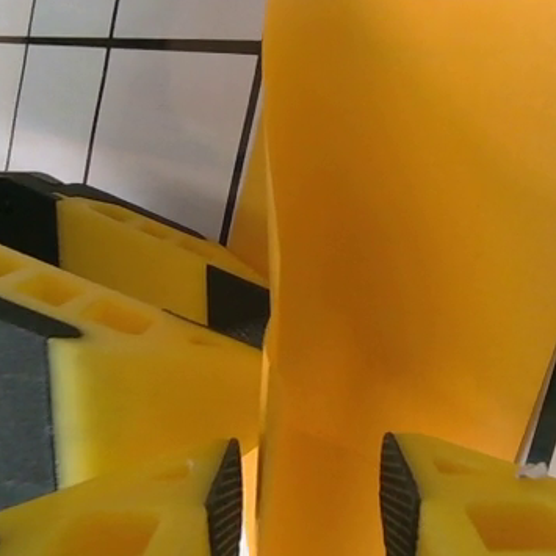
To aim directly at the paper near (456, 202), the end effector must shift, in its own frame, up.
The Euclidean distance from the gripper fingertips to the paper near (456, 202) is 6 centimetres.
